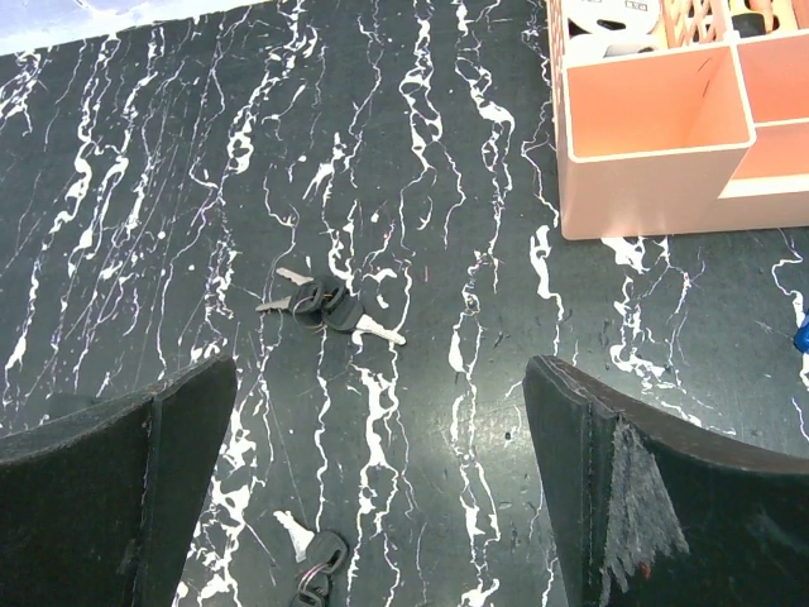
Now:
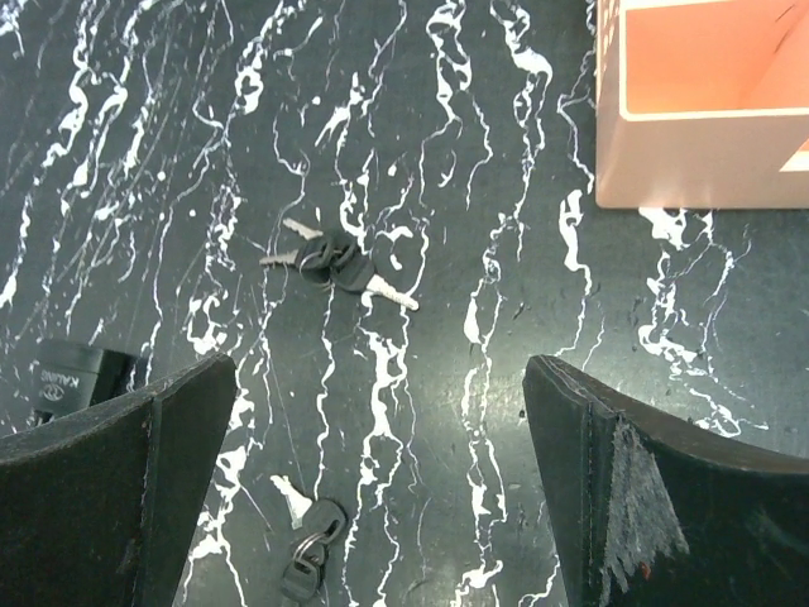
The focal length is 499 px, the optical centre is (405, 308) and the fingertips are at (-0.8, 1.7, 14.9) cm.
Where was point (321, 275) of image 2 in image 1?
[313, 317]
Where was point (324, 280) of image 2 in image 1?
[316, 322]
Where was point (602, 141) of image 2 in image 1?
[562, 180]
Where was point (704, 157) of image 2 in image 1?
[651, 190]
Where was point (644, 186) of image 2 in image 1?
[603, 218]
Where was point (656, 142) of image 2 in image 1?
[605, 180]
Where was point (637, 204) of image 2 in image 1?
[600, 234]
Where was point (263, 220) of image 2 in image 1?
[258, 270]
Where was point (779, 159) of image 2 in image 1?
[717, 188]
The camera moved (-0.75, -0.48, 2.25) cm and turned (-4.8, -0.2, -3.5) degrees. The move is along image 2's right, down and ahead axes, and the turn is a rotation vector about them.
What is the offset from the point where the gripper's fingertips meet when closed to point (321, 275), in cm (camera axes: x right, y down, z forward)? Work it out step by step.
Same point in image 1: (313, 317)
Lens distortion: small
Without the rotation = (313, 317) rotated by (4.8, 0.2, 3.5) degrees = (315, 270)
Shift in x = 315 - 321 = -6 px, too small to triangulate
Estimated depth ≈ 33.3 cm
Right of the camera = (x - centre x) × depth / focal length = (321 - 405) × 33.3 / 499 = -5.6 cm
Down from the camera = (y - centre y) × depth / focal length = (275 - 308) × 33.3 / 499 = -2.2 cm
Offset = (right, down, depth) - fingertips = (-5.6, -2.2, 33.3) - (-0.8, 1.7, 14.9) = (-4.8, -3.9, 18.4) cm
Is that point where the fingertips would close? no
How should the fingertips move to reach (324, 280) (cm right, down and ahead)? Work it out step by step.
Same point in image 1: (316, 322)
Lens distortion: small
Without the rotation = (316, 322) rotated by (4.8, 0.2, 3.5) degrees = (318, 275)
Shift in x = 318 - 324 = -6 px, too small to triangulate
Estimated depth ≈ 33.2 cm
Right of the camera = (x - centre x) × depth / focal length = (324 - 405) × 33.2 / 499 = -5.4 cm
Down from the camera = (y - centre y) × depth / focal length = (280 - 308) × 33.2 / 499 = -1.9 cm
Offset = (right, down, depth) - fingertips = (-5.4, -1.9, 33.2) - (-0.8, 1.7, 14.9) = (-4.6, -3.6, 18.3) cm
Is that point where the fingertips would close? no
